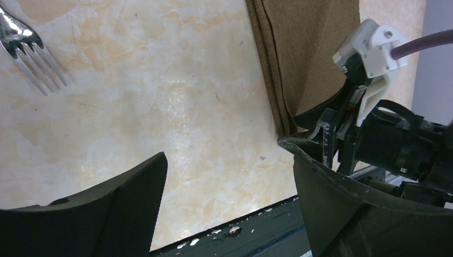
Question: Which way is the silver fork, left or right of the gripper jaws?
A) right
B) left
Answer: B)

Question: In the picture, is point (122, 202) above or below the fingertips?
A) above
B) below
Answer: B)

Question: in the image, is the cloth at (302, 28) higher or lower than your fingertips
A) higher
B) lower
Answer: A)

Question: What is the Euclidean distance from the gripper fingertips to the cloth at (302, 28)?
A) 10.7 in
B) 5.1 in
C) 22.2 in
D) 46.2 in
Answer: A)

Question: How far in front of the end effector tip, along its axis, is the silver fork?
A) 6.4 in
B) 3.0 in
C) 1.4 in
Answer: B)

